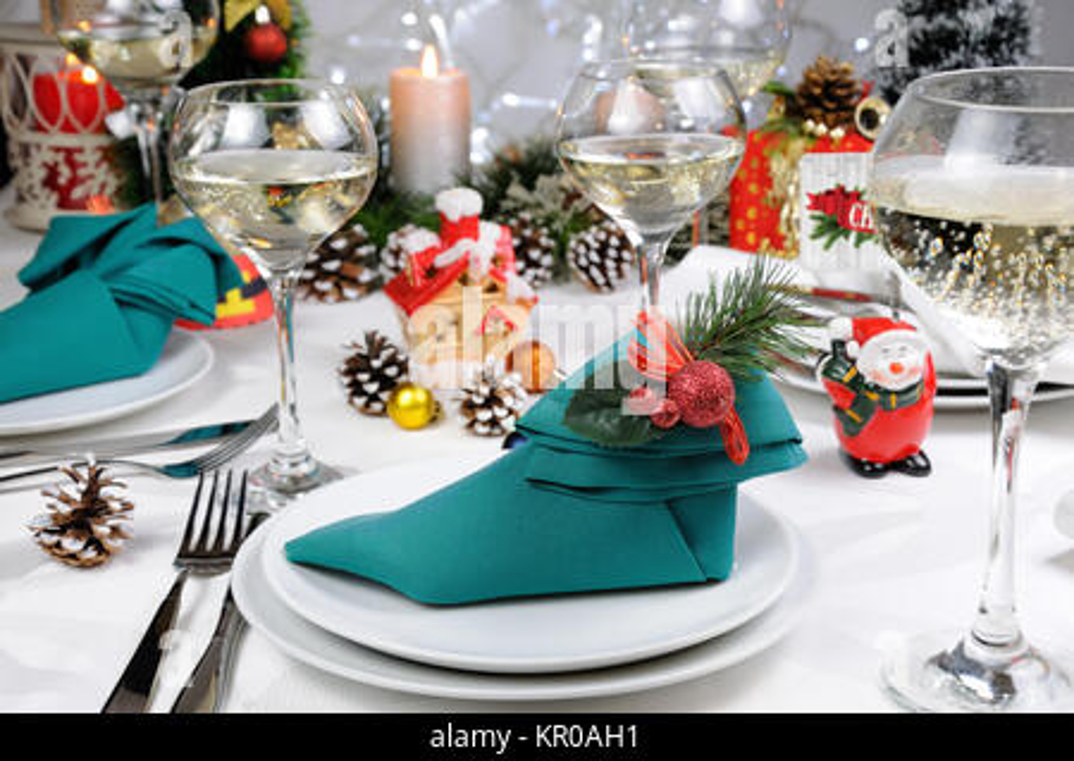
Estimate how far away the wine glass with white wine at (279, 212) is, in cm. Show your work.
Endpoints: (231, 80), (340, 478)
Physical size ≈ 26.4 cm
Size in the image = sqrt((340 - 231)^2 + (478 - 80)^2) = 413 px
Focal length ≈ 1210 px
Distance from the camera = focal length * physical size / size in the image = 1210 * 26.4 / 413 = 77.3 cm
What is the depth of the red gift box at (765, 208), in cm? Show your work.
Endpoints: (745, 147), (871, 147)
Physical size ≈ 12.6 cm
Size in the image = 871 - 745 = 126 px
Distance from the camera = focal length * physical size / size in the image = 1210 * 12.6 / 126 = 121.0 cm
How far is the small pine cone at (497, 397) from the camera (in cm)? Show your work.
Endpoints: (492, 366), (492, 437)
Physical size ≈ 5.3 cm
Size in the image = 437 - 366 = 71 px
Distance from the camera = focal length * physical size / size in the image = 1210 * 5.3 / 71 = 90.3 cm
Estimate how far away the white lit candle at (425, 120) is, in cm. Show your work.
Endpoints: (430, 44), (430, 196)
Physical size ≈ 18.1 cm
Size in the image = 196 - 44 = 152 px
Distance from the camera = focal length * physical size / size in the image = 1210 * 18.1 / 152 = 144.1 cm
